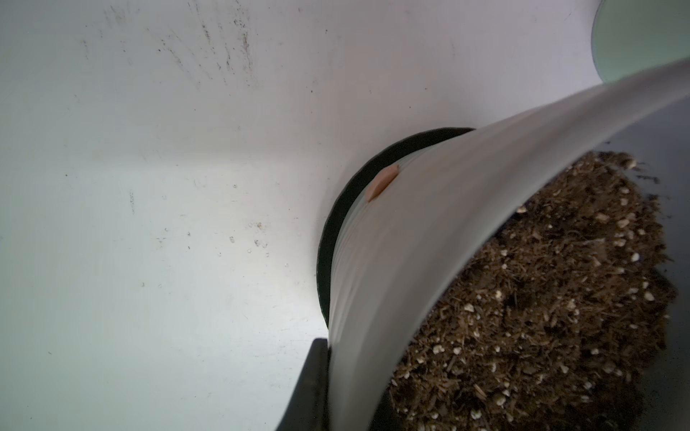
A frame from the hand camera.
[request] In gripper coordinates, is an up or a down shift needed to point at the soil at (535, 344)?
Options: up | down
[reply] down
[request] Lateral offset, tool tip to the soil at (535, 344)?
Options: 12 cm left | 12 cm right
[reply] 12 cm right
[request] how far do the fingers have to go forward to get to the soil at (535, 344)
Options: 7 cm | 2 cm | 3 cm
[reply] 3 cm
